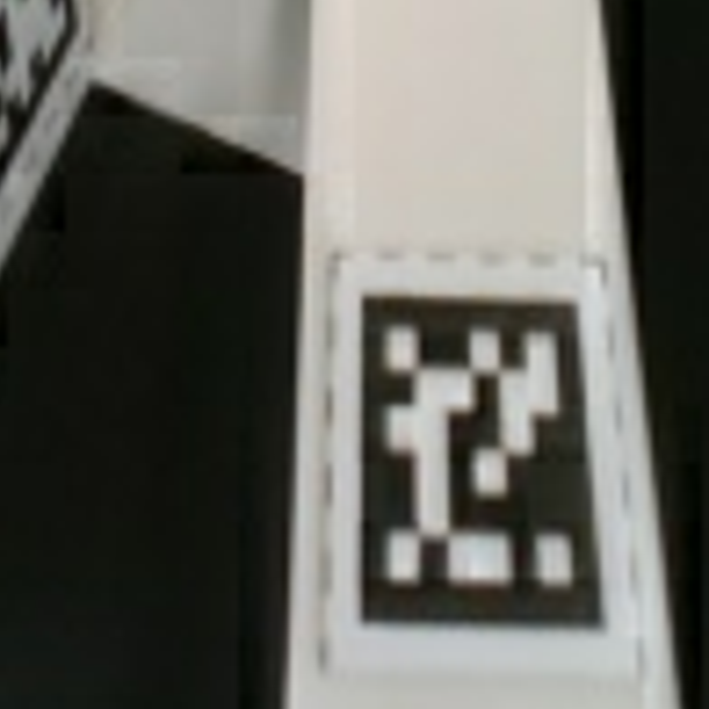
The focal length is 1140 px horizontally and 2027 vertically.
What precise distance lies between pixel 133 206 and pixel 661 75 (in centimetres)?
7.4

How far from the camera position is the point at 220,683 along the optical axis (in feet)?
0.403

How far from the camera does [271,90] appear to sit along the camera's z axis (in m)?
0.157

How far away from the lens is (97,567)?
0.128 meters

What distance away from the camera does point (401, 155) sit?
10.2 centimetres

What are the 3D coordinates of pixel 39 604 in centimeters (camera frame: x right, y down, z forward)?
(-3.4, 1.5, 12.6)

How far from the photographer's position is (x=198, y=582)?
0.417 feet

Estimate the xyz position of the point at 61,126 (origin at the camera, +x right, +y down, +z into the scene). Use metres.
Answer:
(-0.038, -0.017, 0.150)

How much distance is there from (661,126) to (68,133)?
0.080 m

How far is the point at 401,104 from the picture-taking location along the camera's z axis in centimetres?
10.4

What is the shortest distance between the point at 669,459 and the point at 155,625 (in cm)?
6.0

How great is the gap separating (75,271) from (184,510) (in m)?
0.025

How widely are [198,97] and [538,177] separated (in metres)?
0.067

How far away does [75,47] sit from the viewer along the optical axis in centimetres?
15.0

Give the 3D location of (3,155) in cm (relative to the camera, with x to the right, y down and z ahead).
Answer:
(-4.2, -1.3, 13.9)

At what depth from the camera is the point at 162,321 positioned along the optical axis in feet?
0.463

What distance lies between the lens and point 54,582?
0.417 feet
